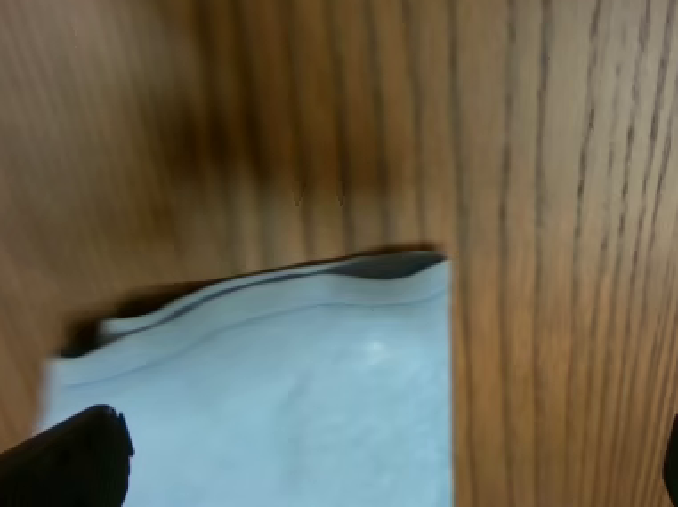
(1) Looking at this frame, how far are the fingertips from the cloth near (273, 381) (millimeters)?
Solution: 71 millimetres
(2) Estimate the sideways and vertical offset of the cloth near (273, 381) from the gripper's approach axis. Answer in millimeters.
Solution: 34 millimetres to the left, 32 millimetres down
